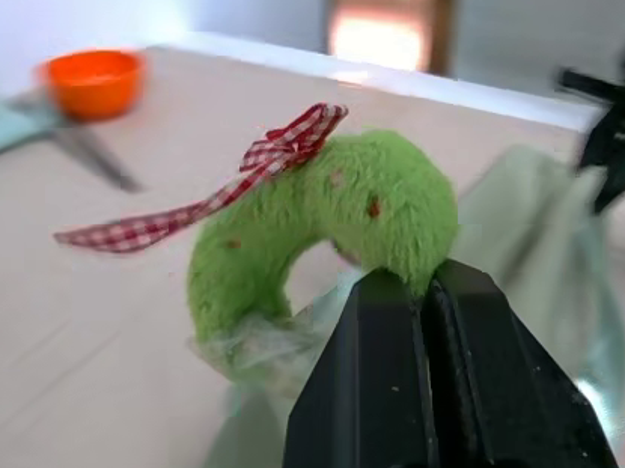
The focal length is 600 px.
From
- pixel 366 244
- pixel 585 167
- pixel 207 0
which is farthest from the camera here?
pixel 207 0

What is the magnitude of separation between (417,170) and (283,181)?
1.21 inches

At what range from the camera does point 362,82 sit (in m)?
0.768

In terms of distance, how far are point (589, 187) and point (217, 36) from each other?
0.745 meters

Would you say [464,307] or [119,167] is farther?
[119,167]

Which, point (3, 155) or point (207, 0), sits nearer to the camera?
point (3, 155)

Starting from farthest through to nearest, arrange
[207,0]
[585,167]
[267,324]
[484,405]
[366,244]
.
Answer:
[207,0], [585,167], [267,324], [366,244], [484,405]

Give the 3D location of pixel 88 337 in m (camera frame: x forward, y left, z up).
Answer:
(0.375, 0.137, -0.064)

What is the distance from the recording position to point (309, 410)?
0.211ft

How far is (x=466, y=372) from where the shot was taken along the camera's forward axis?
66 mm

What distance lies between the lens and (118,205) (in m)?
0.498

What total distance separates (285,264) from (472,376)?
2.64 inches

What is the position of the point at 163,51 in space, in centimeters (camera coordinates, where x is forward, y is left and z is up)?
(83.5, 20.2, 25.1)

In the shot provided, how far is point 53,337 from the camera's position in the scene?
37.6 centimetres

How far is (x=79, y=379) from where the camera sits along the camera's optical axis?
0.349m

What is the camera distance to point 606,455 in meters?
0.058

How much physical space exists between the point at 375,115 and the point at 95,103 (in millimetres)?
298

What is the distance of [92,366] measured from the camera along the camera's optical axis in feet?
1.172

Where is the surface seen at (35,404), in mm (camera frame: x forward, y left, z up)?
(335, 152, -94)

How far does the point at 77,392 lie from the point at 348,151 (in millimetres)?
298

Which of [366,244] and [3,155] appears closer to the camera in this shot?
[366,244]

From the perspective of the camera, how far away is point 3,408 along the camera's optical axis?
1.090 feet

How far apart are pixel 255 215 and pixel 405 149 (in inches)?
1.50
